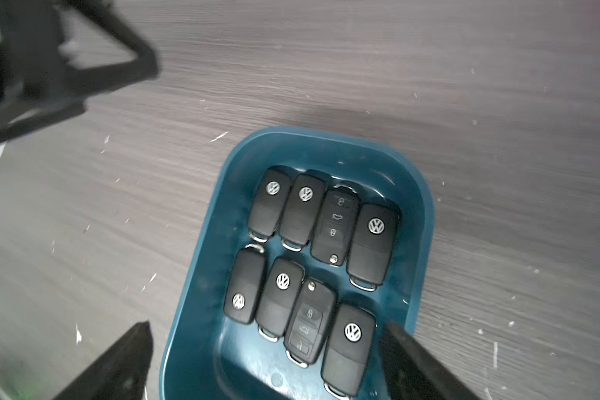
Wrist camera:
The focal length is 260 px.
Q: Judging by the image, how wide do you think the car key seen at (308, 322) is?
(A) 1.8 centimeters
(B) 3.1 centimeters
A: (B)
